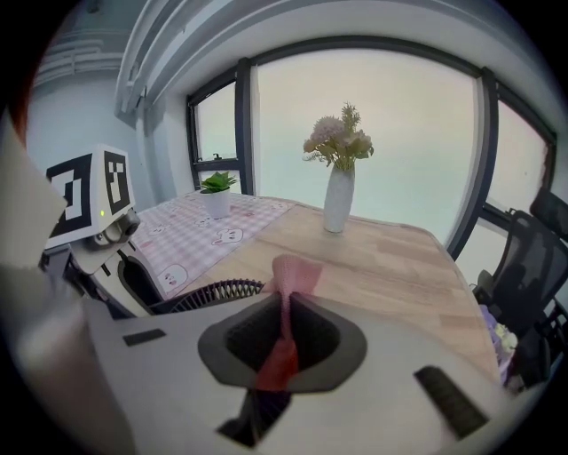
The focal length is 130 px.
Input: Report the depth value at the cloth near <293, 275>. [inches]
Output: 4.4 inches
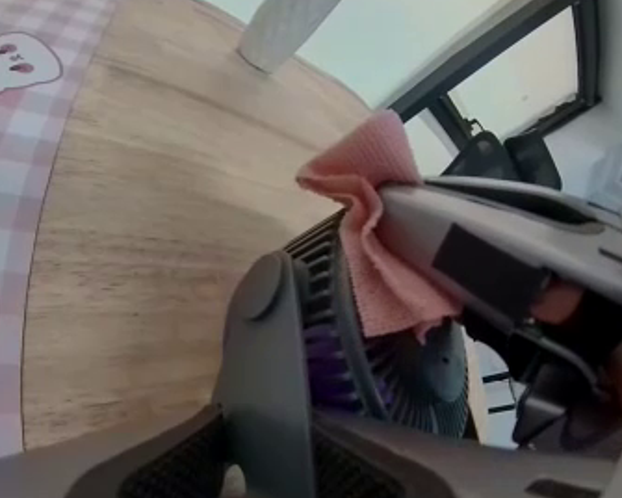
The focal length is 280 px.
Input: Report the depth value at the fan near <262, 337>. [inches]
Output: 4.1 inches
